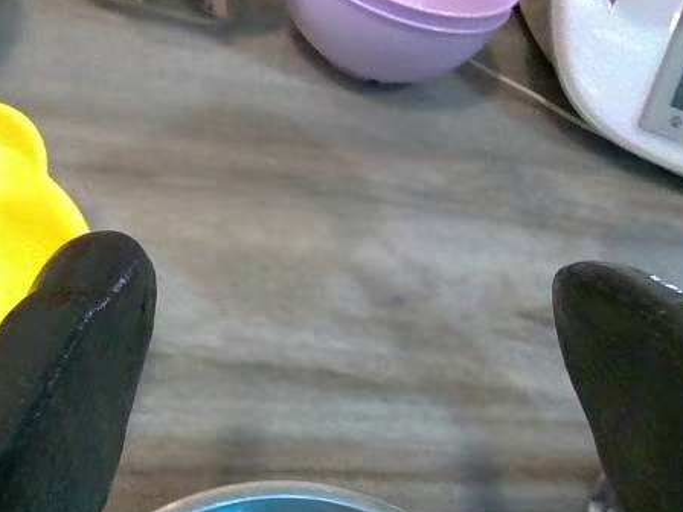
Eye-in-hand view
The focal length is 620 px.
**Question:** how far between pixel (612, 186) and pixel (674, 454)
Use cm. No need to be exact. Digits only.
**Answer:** 35

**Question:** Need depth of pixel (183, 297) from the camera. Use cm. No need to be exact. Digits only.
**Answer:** 25

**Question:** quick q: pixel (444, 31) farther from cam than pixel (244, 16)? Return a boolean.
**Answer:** false

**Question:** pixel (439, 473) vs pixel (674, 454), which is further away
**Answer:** pixel (439, 473)

